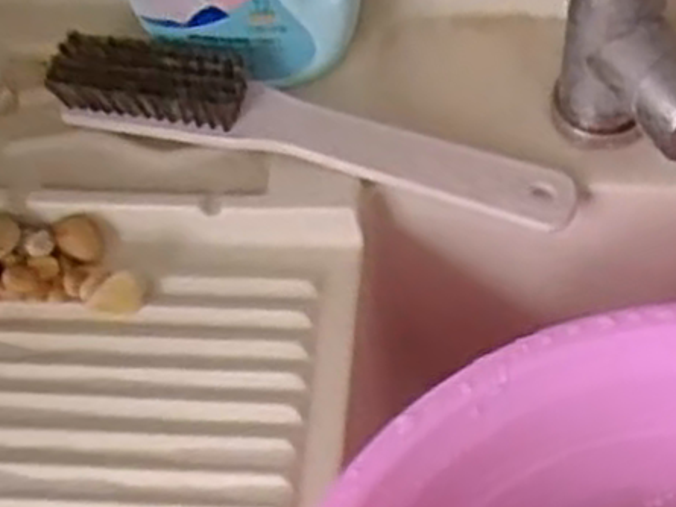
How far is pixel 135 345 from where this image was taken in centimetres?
53.3

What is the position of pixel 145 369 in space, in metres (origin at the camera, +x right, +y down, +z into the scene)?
(-0.087, 0.053, 0.528)

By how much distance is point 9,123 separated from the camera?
0.593 m

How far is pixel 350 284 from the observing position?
0.543 m

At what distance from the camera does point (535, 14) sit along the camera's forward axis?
606 millimetres

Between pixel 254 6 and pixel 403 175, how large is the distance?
102 mm

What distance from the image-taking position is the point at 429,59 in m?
0.600

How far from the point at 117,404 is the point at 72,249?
0.081m

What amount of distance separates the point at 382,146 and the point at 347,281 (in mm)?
65

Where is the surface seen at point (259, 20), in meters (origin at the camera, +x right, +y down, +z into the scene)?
(-0.036, -0.107, 0.550)

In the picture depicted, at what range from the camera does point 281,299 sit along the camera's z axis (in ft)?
1.762

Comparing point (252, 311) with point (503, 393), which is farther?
point (252, 311)

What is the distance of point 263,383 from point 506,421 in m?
0.111

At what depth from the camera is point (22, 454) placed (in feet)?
1.689

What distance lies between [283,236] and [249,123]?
0.184 ft

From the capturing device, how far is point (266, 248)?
54.6cm

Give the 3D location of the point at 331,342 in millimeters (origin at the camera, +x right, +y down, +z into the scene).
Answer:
(-3, 40, 525)

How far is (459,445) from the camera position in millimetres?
473

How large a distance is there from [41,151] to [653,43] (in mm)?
292
